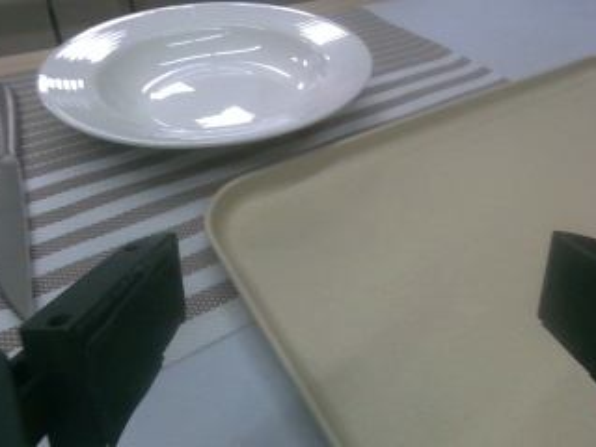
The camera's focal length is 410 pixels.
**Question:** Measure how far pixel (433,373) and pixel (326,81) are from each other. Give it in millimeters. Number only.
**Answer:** 194

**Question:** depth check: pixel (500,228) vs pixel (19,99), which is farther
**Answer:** pixel (19,99)

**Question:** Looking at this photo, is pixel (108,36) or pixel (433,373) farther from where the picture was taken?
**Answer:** pixel (108,36)

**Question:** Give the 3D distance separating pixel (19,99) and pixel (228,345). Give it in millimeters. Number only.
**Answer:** 261

